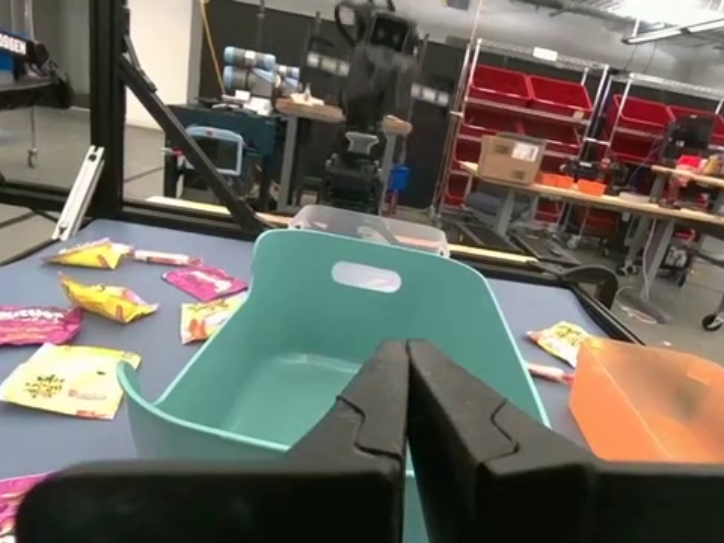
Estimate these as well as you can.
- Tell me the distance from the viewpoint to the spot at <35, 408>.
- ~33 centimetres
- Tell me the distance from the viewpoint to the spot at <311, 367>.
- ~43 centimetres
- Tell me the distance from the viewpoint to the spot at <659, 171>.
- ~352 centimetres
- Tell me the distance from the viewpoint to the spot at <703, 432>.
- ~43 centimetres
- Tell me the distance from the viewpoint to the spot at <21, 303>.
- ~45 centimetres
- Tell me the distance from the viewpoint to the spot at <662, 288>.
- ~382 centimetres
